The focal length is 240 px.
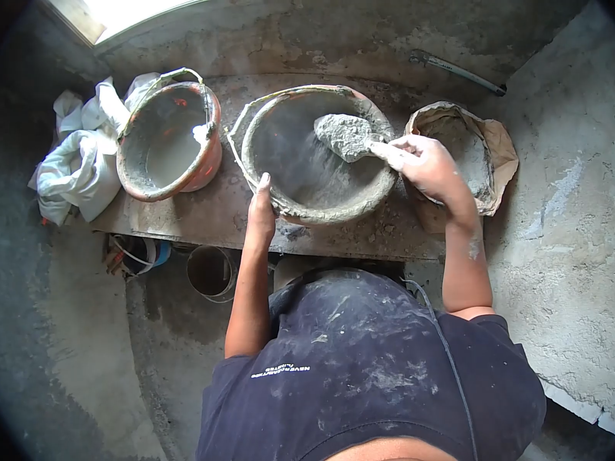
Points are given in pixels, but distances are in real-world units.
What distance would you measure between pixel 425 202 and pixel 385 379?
0.430 meters

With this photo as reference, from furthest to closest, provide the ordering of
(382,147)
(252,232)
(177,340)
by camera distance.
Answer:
(177,340) → (252,232) → (382,147)

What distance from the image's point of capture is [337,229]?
23.25 inches

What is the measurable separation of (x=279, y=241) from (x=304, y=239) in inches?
2.52

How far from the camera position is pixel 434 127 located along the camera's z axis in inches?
18.93

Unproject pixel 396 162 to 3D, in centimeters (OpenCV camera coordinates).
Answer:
(13.6, -10.6, 33.7)

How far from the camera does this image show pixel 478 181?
0.471 meters

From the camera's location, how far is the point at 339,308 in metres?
0.357

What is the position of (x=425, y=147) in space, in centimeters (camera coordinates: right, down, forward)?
(17.0, -12.3, 30.1)

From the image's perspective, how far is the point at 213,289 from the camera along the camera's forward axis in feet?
4.188

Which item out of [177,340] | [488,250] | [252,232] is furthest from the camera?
[177,340]

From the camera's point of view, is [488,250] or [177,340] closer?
[488,250]

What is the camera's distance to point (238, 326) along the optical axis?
40.1cm

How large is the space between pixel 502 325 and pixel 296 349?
315mm

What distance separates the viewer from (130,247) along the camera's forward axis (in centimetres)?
109.4

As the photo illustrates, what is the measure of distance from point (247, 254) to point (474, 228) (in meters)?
0.375

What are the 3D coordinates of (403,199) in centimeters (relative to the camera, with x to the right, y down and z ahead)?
(25.4, -8.2, 58.6)

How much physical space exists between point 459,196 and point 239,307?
40.7 centimetres

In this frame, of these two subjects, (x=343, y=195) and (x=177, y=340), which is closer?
(x=343, y=195)

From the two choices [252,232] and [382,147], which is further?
[252,232]

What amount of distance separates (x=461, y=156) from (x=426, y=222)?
0.216 metres

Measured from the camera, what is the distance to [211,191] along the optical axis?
0.608 m

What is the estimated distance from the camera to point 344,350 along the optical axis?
261mm
